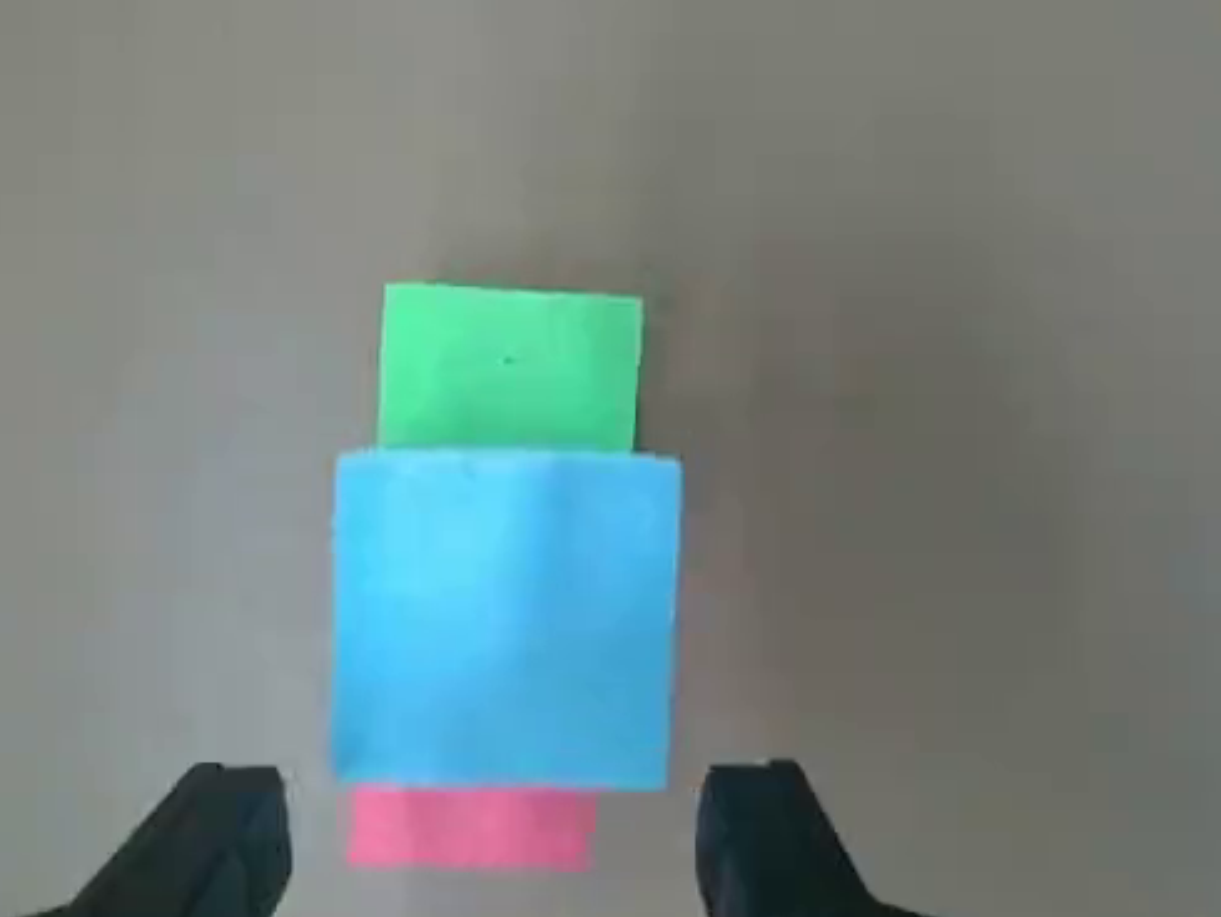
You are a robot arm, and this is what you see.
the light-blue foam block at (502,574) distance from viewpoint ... 175 mm
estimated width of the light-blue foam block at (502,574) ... 62 mm
